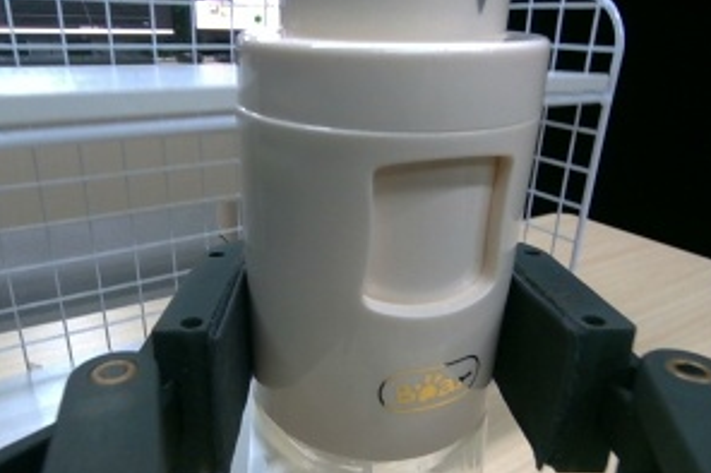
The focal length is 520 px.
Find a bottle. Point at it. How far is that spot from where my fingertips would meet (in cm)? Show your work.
Where the fingertips would meet: pixel (373, 275), depth ≈ 11.4 cm
Bottle: pixel (390, 87), depth ≈ 6.0 cm
Forward = object depth − fingertip depth = 6.0 − 11.4 = -5.4 cm
Right of the fingertips ≈ -0.3 cm
Down from the fingertips ≈ -2.5 cm
Total distance = √(forward² + right² + down²) = √((-5.4)² + (-0.3)² + (-2.5)²) = 6.0 cm
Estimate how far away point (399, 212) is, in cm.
6.6
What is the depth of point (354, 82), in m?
0.060
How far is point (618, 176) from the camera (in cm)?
123.6
